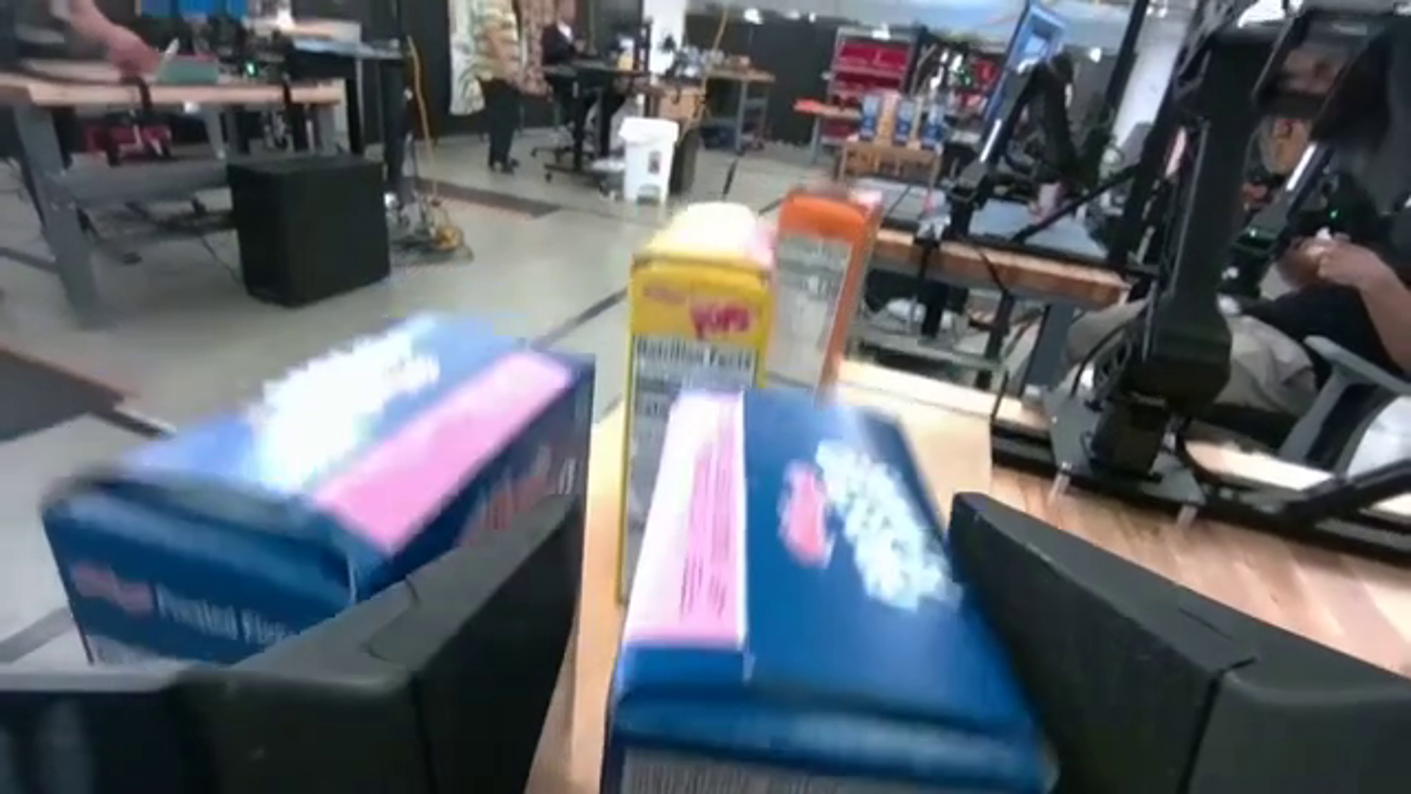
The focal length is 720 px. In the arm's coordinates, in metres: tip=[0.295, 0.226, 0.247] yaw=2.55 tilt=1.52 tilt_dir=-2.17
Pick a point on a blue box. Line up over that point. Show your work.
Blue box: pixel (276, 510)
Spot straight below the gripper: (776, 527)
Gap right in the picture: about -0.061 m
Gap up in the picture: about -0.024 m (measured in the arm's xy plane; from this camera angle, the point appears above the landing spot)
Picture right, in the arm's axes = (cos(yaw), sin(yaw)) = (cos(2.55), sin(2.55)) = (-0.830, 0.558)
Picture up, in the arm's axes = (-sin(yaw), cos(yaw)) = (-0.558, -0.830)
Move = gap right * picture right + gap up * picture up = -0.061 * (-0.830, 0.558) + (-0.024) * (-0.558, -0.830) = (0.064, -0.014) m
Target = tip + move = (0.295, 0.226) + (0.064, -0.014) = (0.359, 0.212) m
Length of the move = sqrt(0.064^2 + (-0.014)^2) = 0.066 m
Lined up already (within 0.02 m)? 0.066 >= 0.02, so no
